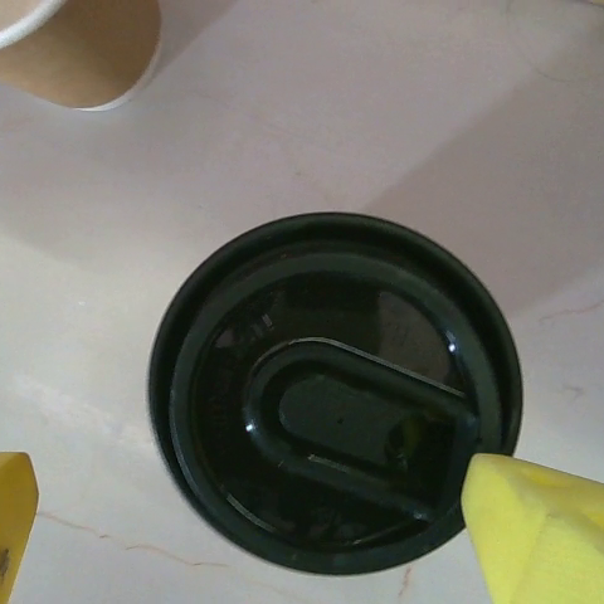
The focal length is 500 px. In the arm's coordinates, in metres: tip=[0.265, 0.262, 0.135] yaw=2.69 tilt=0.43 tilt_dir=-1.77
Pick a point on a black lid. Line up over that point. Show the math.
Black lid: at (334, 391)
Spot straight below the gripper: (260, 439)
Error right in the image ≈ 0.017 m
Error up in the image ≈ 0.011 m
Image right, in the arm's axes = (cos(yaw), sin(yaw)) = (cos(2.69), sin(2.69)) = (-0.900, 0.436)
Image up, in the arm's axes = (-sin(yaw), cos(yaw)) = (-0.436, -0.900)
Move = error right * image right + error up * image up = 0.017 * (-0.900, 0.436) + 0.011 * (-0.436, -0.900) = (-0.020, -0.002) m
Goal = tip + move = (0.265, 0.262) + (-0.020, -0.002) = (0.245, 0.260) m
Distance to move = sqrt((-0.020)^2 + (-0.002)^2) = 0.02010 m
Lined up already (within 0.02 m)? 0.02010 >= 0.02, so no
